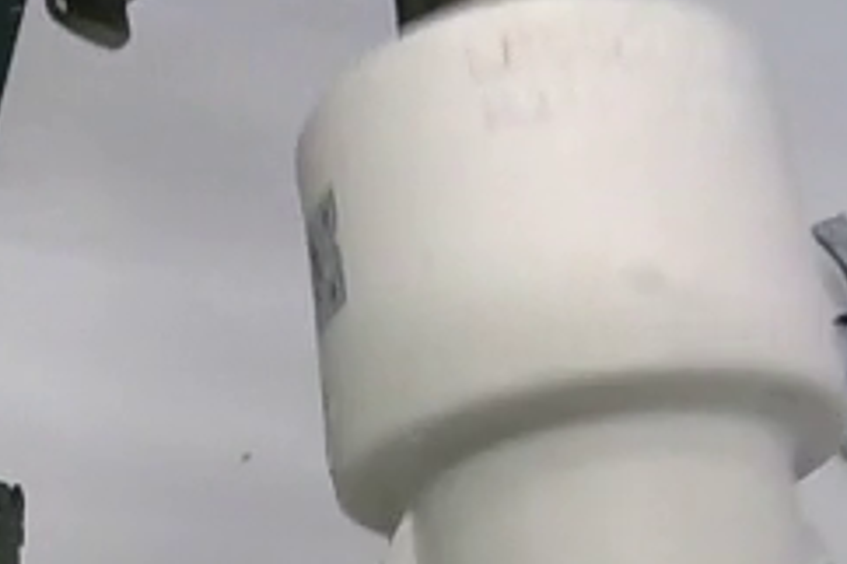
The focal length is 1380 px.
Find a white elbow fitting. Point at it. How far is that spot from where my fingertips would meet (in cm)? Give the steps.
Where the fingertips would meet: at (340, 521), depth: about 14.9 cm
White elbow fitting: at (582, 376), depth: about 7.9 cm
Ahead = object depth - fingertip depth = 7.9 - 14.9 = -7.0 cm
Right of the fingertips: about 1.5 cm
Down from the fingertips: about -1.7 cm
Straight-line distance = sqrt(ahead^2 + right^2 + down^2) = sqrt((-7.0)^2 + 1.5^2 + (-1.7)^2) = 7.4 cm
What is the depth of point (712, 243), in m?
0.081
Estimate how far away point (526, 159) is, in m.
0.084
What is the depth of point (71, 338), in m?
0.460
